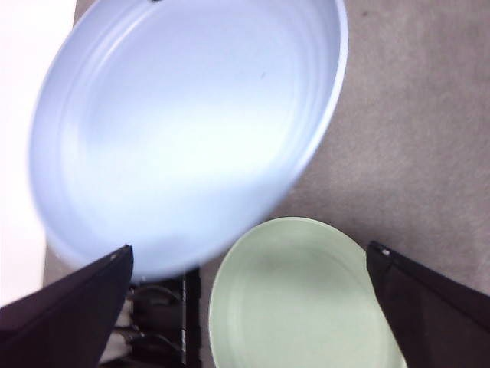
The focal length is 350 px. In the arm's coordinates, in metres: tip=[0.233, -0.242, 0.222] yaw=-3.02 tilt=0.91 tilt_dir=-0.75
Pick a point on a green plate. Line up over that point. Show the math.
Green plate: pixel (298, 300)
Where the gripper would land: (413, 272)
Gap right in the image ≈ -0.108 m
Gap up in the image ≈ -0.023 m
Image right, in the arm's axes = (cos(yaw), sin(yaw)) = (cos(-3.02), sin(-3.02)) = (-0.993, -0.121)
Image up, in the arm's axes = (-sin(yaw), cos(yaw)) = (0.121, -0.993)
Move = gap right × image right + gap up × image up = -0.108 × (-0.993, -0.121) + (-0.023) × (0.121, -0.993) = (0.104, 0.036) m
Target = tip + move = (0.233, -0.242) + (0.104, 0.036) = (0.337, -0.206) m
Length of the move = √(0.104² + 0.036²) = 0.110 m
Already lined up (within 0.02 m)? 0.110 ≥ 0.02, so no
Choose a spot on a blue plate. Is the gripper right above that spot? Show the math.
Blue plate: pixel (184, 130)
Where the gripper would land: (413, 272)
Gap right in the image ≈ -0.077 m
Gap up in the image ≈ 0.085 m
Image right, in the arm's axes = (cos(yaw), sin(yaw)) = (cos(-3.02), sin(-3.02)) = (-0.993, -0.121)
Image up, in the arm's axes = (-sin(yaw), cos(yaw)) = (0.121, -0.993)
Move = gap right × image right + gap up × image up = -0.077 × (-0.993, -0.121) + 0.085 × (0.121, -0.993) = (0.087, -0.075) m
Target = tip + move = (0.233, -0.242) + (0.087, -0.075) = (0.320, -0.317) m
Length of the move = √(0.087² + (-0.075)²) = 0.115 m
Lined up (within 0.02 m)? 0.115 ≥ 0.02, so no
